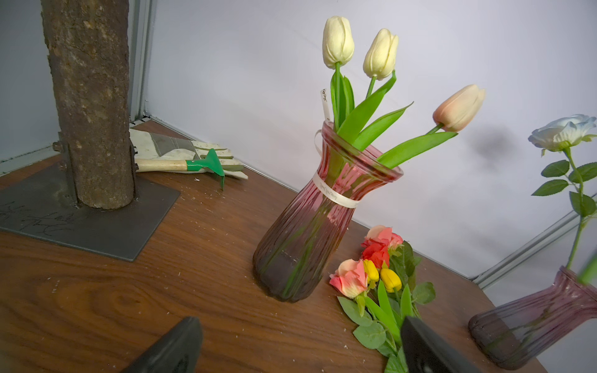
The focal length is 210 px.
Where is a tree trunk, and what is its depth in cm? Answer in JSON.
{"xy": [90, 97], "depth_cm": 19.5}
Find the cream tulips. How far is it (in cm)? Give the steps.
Location: (338, 42)
Endpoints: (322, 42), (354, 42)
Apparent span = 354 - 322 = 32 px
Actual span ~ 3.4 cm
Depth = focal length * actual span / apparent span = 210 * 3.4 / 32 = 22.3 cm
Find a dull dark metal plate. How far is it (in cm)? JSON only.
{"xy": [64, 219], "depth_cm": 23.3}
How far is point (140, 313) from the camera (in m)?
0.20
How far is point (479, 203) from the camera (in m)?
0.61
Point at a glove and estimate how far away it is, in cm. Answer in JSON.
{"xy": [168, 148], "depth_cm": 41.3}
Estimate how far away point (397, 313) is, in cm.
36.3
